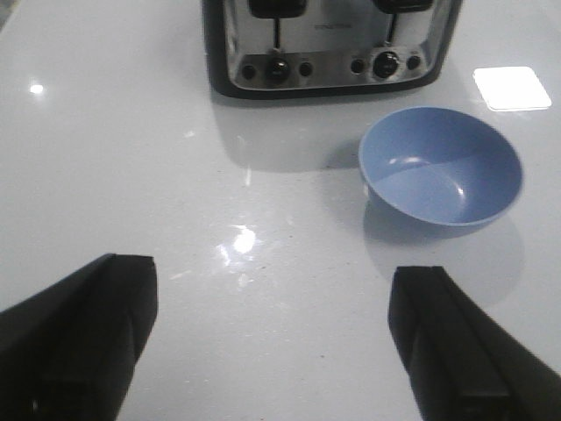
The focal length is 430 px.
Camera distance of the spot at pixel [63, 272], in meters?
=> 0.368 meters.
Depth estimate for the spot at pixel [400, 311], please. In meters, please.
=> 0.102 meters.
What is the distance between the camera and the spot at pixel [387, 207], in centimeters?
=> 34.0 centimeters.
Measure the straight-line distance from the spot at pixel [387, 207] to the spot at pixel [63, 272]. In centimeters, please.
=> 27.6 centimeters.
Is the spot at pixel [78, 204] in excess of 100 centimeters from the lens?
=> No.
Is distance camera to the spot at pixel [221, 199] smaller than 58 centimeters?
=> Yes.
